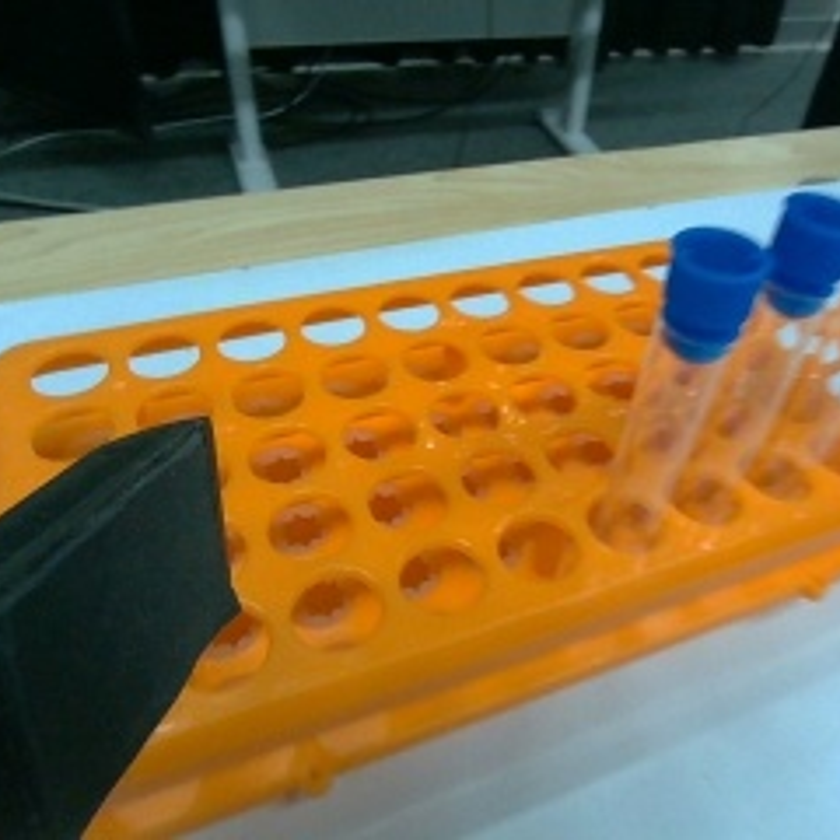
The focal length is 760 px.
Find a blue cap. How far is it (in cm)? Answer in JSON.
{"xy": [719, 260], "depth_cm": 13.5}
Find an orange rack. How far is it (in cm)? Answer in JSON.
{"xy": [414, 400], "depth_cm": 19.8}
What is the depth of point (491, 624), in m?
0.155
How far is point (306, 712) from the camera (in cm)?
14.4
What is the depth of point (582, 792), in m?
0.179
